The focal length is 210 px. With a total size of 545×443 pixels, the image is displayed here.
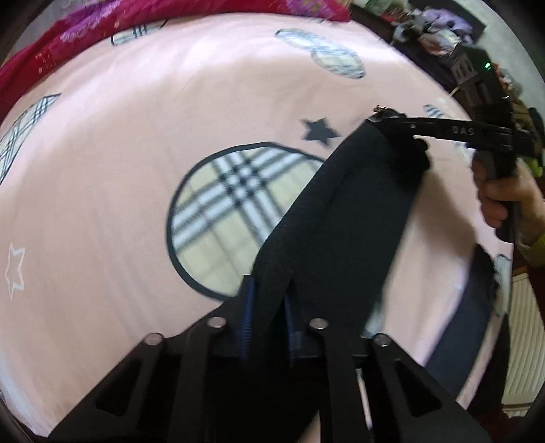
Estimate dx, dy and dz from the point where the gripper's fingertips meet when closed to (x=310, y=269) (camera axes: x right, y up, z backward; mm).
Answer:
(32, 6, -24)

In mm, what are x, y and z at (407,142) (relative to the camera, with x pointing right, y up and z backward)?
(173, 109, -202)

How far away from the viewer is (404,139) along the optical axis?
0.20 meters

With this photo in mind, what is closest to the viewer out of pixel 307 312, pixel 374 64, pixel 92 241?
pixel 307 312

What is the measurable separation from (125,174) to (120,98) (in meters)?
0.14

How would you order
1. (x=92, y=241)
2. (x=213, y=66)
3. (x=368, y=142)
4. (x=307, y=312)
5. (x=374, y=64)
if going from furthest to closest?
1. (x=374, y=64)
2. (x=213, y=66)
3. (x=368, y=142)
4. (x=92, y=241)
5. (x=307, y=312)

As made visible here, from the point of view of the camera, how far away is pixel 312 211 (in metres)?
0.15

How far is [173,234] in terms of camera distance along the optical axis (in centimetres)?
16.2

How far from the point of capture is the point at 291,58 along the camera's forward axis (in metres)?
0.29

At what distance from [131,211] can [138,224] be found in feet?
0.05

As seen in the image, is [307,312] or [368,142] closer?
[307,312]

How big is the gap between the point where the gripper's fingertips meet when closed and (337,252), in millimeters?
68

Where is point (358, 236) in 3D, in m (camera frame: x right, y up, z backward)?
(0.079, -0.005, -0.173)

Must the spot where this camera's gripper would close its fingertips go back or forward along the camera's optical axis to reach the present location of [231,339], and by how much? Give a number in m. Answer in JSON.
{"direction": "back", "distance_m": 0.059}

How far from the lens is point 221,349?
0.218ft

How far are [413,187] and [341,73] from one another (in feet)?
0.89

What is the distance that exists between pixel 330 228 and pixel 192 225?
0.374 ft

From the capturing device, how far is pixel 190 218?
169mm

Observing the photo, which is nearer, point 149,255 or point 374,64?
point 149,255

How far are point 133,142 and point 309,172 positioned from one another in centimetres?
19.3

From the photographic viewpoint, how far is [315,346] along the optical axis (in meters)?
0.07

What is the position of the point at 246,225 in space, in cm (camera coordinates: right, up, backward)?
(-1.8, 0.4, -17.6)

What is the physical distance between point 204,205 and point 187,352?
0.439 feet

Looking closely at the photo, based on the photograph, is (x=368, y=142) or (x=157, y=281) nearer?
(x=157, y=281)

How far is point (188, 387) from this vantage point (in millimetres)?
46

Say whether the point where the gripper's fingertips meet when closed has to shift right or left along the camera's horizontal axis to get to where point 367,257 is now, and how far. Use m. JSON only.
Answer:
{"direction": "right", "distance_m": 0.088}

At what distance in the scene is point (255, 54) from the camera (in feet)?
0.89
